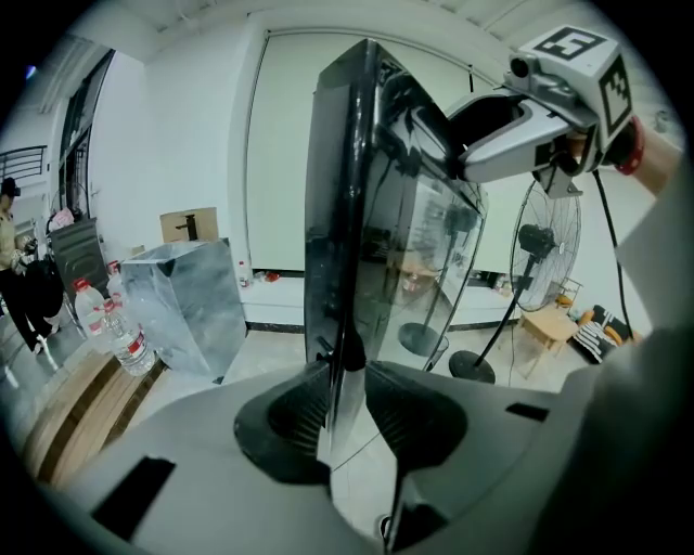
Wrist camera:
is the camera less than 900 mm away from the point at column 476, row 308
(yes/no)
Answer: no
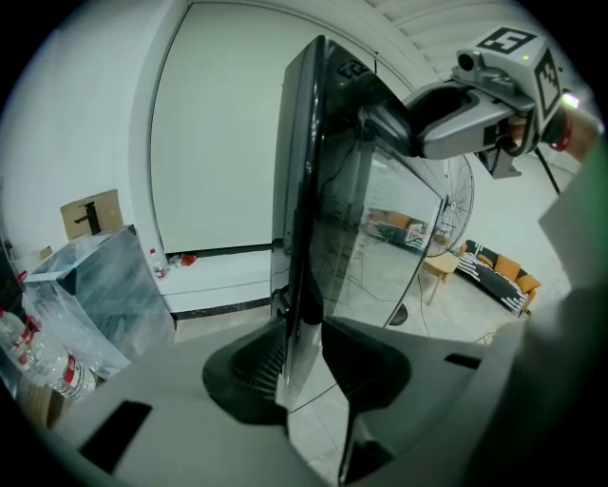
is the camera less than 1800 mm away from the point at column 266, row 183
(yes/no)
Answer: yes
